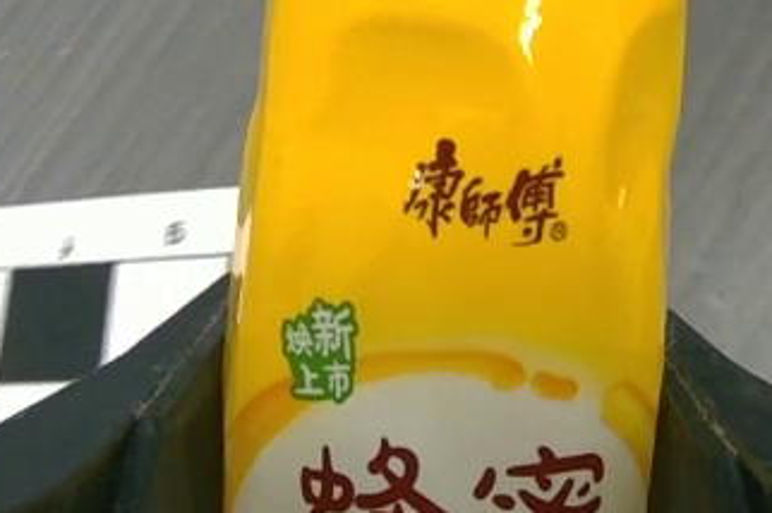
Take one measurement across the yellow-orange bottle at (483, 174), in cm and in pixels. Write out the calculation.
Actual size ≈ 4.0 cm
Edges: (245, 156), (668, 189)
Size in the image = √((668 - 245)² + (189 - 156)²) = 424 px
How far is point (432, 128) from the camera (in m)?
0.09
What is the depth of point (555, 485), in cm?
9.4
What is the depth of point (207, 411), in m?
0.11
